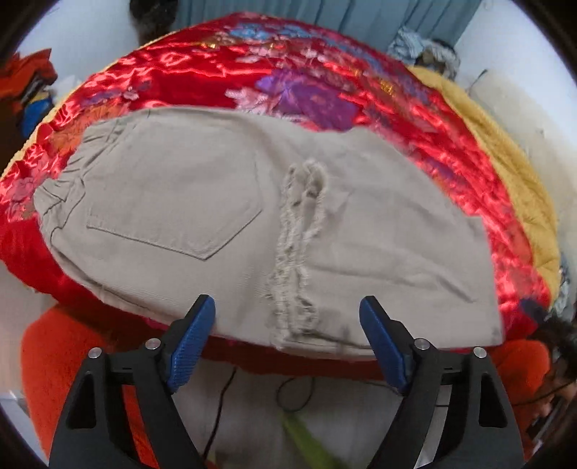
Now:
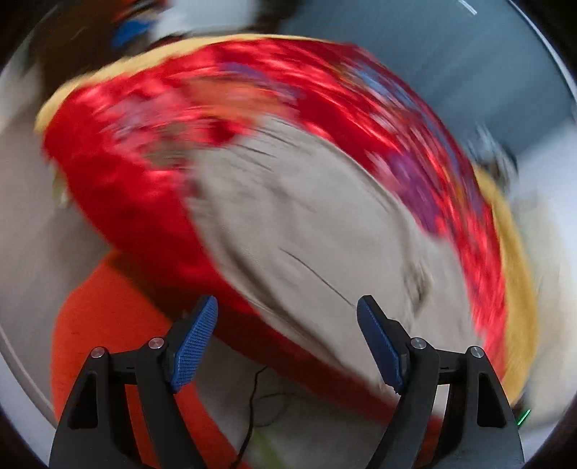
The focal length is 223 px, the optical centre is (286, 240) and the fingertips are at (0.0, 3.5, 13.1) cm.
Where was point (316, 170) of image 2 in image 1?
[132, 141]
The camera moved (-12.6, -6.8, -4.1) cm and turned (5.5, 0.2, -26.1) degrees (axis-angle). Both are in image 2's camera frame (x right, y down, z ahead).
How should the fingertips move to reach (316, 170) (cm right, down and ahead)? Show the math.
Match in image 1: (132, 141)
Lens distortion: too large to triangulate
Depth ≈ 22.2 cm
Right of the camera ≈ 3.0 cm
Down from the camera ≈ -7.3 cm
From the fingertips = (right, down, depth) - fingertips = (3.0, -7.3, 22.2) - (0.0, 3.5, 13.1) = (3.0, -10.8, 9.1) cm
If I closed now, would that point be between the fingertips? no
